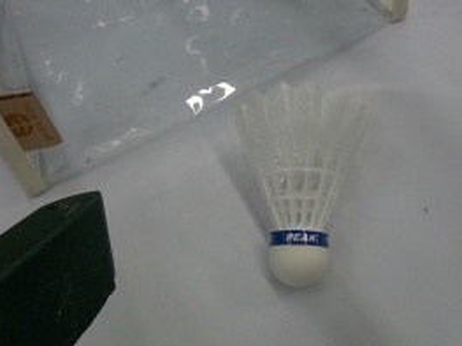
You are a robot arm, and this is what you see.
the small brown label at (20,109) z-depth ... 17 centimeters.
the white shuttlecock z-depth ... 16 centimeters.
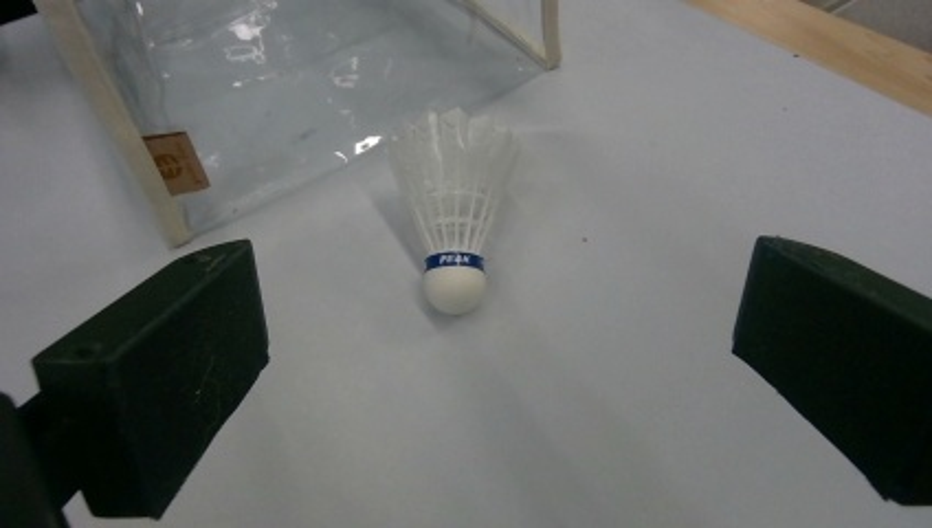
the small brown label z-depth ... 21 centimeters.
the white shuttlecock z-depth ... 20 centimeters.
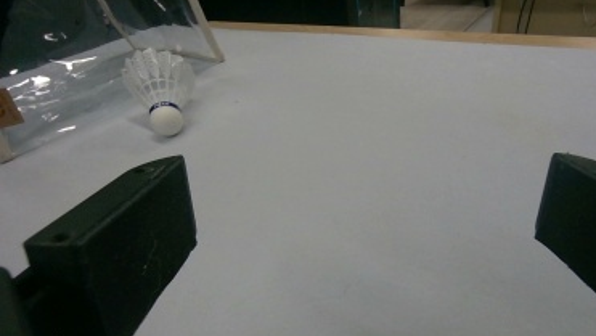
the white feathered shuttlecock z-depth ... 31 centimeters.
